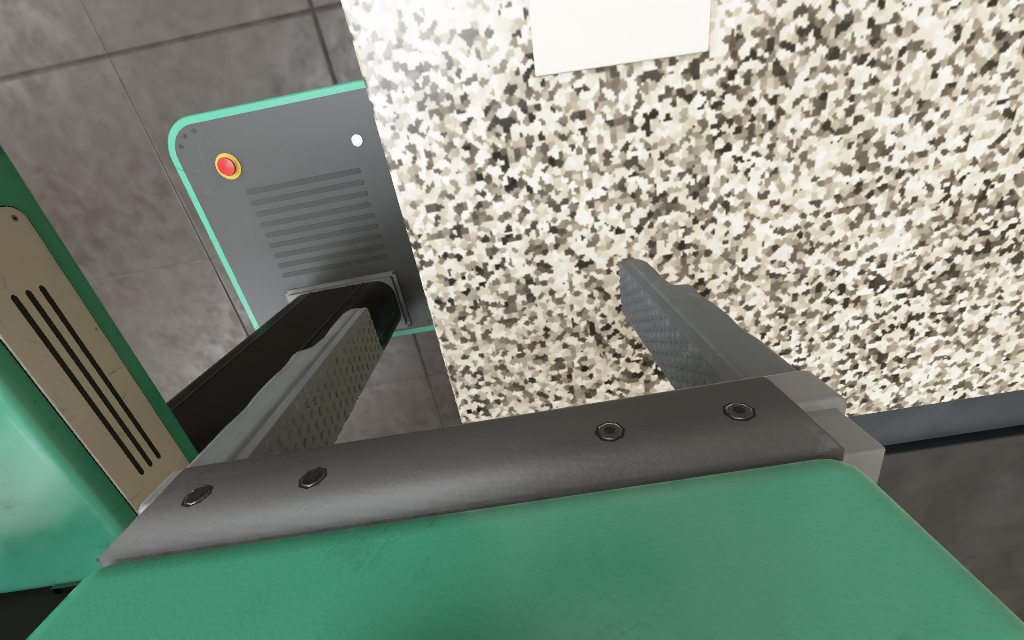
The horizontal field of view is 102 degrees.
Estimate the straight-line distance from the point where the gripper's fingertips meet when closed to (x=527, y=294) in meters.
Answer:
0.086

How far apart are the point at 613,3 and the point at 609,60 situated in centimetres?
2.4

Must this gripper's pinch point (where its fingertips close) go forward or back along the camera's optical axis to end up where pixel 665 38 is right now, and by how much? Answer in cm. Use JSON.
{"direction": "forward", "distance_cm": 2.5}

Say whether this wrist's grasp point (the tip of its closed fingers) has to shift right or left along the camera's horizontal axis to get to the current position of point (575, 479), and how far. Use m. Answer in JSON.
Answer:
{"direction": "right", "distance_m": 0.016}

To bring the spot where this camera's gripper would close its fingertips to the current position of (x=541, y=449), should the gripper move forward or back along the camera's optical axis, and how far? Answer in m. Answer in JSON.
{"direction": "back", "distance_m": 0.119}

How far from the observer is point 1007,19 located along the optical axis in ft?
0.699

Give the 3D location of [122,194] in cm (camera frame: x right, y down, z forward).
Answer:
(-99.6, -32.1, 106.1)

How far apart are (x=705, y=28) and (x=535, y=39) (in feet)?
0.282

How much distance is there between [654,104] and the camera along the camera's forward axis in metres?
0.225

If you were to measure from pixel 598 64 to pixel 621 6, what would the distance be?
2.6 cm

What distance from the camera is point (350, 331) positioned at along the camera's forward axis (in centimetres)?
16.3

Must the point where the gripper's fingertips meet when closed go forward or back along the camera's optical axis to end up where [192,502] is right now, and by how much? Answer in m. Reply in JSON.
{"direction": "back", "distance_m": 0.116}

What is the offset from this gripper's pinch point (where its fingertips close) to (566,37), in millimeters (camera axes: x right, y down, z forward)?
(35, -138, 24)

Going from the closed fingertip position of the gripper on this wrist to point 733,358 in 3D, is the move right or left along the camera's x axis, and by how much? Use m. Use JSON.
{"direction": "right", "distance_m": 0.059}

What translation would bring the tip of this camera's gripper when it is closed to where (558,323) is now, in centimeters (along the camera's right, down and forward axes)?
(3.8, 0.7, 9.3)

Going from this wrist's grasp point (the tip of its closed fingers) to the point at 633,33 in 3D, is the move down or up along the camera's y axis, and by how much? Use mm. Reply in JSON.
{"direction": "up", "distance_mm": 140}

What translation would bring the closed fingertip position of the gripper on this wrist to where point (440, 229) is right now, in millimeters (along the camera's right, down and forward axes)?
(-36, -50, 65)

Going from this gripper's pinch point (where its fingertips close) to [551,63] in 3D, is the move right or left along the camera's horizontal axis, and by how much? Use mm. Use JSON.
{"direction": "right", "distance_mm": 27}

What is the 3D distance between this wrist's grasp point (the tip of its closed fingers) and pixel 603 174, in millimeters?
113

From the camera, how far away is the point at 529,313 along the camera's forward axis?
275 millimetres
